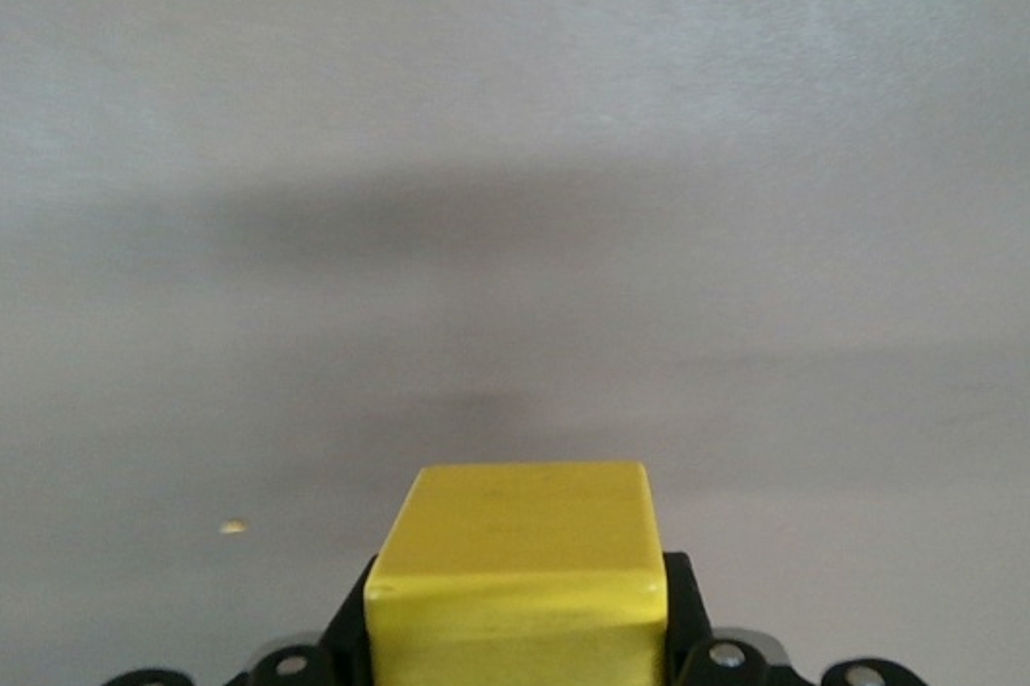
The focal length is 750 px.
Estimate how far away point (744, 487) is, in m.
0.264
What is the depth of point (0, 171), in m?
0.238
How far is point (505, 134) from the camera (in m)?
0.235
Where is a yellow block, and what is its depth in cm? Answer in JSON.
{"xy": [516, 598], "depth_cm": 12.3}
